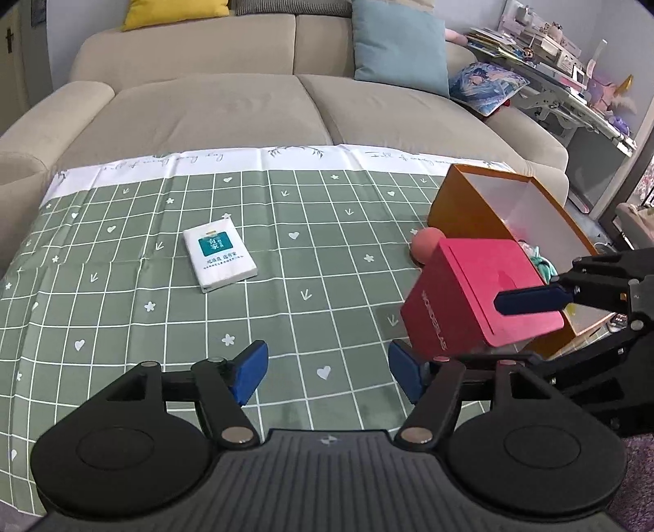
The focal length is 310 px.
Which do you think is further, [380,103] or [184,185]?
[380,103]

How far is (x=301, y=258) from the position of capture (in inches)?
15.18

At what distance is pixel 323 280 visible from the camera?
1.207 ft

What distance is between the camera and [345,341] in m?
0.320

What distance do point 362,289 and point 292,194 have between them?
0.200 m

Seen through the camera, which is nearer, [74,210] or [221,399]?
[221,399]

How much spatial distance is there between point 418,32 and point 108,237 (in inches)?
50.16

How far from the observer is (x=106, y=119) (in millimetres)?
617

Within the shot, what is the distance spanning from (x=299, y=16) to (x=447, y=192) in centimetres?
106.0

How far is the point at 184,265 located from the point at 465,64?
58.95 inches

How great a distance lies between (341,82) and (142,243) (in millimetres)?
869

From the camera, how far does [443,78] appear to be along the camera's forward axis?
101.9 centimetres

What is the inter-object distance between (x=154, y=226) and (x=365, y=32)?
42.00 inches

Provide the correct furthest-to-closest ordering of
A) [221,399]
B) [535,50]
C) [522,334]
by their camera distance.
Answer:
[535,50]
[522,334]
[221,399]

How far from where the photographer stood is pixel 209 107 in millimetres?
663

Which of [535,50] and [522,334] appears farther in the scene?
[535,50]

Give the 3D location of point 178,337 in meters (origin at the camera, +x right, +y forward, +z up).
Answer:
(-0.159, 0.289, -0.068)

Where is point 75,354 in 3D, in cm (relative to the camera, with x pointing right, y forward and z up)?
(-28.4, 24.4, -9.2)

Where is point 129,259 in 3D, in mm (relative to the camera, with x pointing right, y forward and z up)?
(-261, 339, 17)

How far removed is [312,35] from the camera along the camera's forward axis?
0.935m

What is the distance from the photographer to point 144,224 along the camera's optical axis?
38.2 centimetres

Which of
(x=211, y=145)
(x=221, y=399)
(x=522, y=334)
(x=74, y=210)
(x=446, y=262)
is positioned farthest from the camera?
(x=211, y=145)

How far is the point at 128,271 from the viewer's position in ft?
1.075
